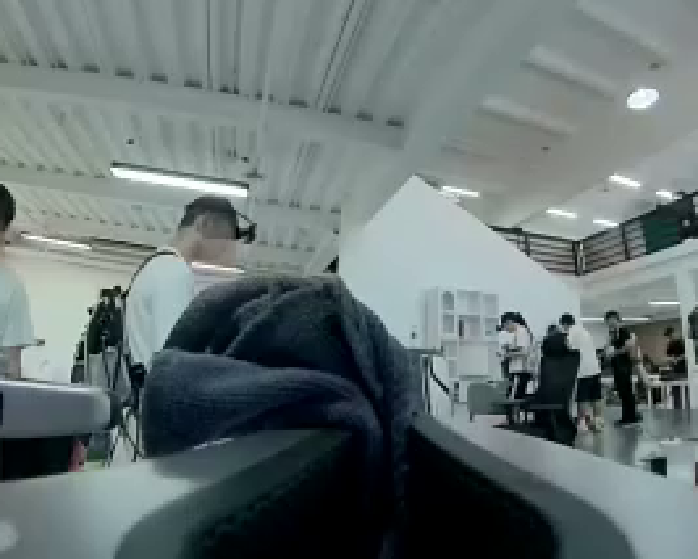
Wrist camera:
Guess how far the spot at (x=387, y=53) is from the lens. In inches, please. 81.9 inches
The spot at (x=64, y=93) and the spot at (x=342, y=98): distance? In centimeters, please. 193.2 centimeters
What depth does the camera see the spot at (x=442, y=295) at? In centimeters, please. 493.4 centimeters
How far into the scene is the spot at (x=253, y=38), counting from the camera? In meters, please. 2.001 meters
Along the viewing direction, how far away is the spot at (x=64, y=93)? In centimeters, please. 223.4 centimeters
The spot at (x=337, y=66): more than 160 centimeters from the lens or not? yep
